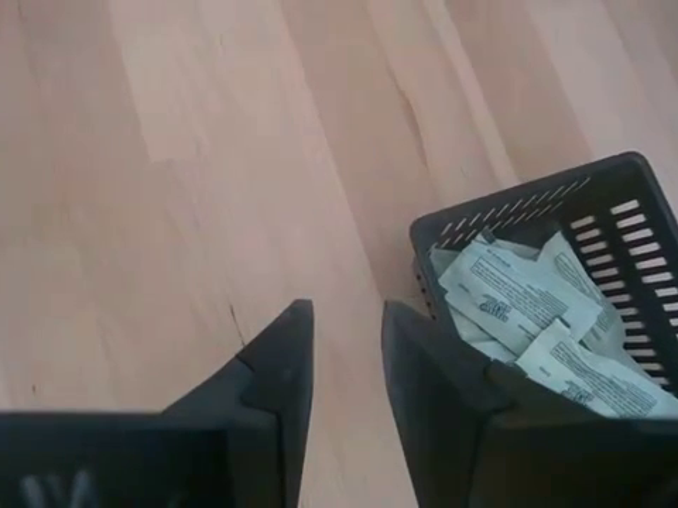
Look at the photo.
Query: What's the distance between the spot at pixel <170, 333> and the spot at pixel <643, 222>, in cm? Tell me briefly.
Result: Just about 22.6 centimeters.
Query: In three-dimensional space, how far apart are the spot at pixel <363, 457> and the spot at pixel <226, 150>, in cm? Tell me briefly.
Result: About 17.2 centimeters apart.
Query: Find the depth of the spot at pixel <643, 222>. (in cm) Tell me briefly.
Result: Its depth is about 21.7 centimeters.
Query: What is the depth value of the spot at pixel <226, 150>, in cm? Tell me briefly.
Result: 24.3 centimeters, roughly.
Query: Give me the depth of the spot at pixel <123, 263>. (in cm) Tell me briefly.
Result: Somewhere near 22.6 centimeters.
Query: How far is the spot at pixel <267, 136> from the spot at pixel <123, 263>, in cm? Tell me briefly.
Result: I get 10.1 centimeters.
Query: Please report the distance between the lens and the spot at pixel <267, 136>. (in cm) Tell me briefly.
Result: Looks like 24.7 centimeters.
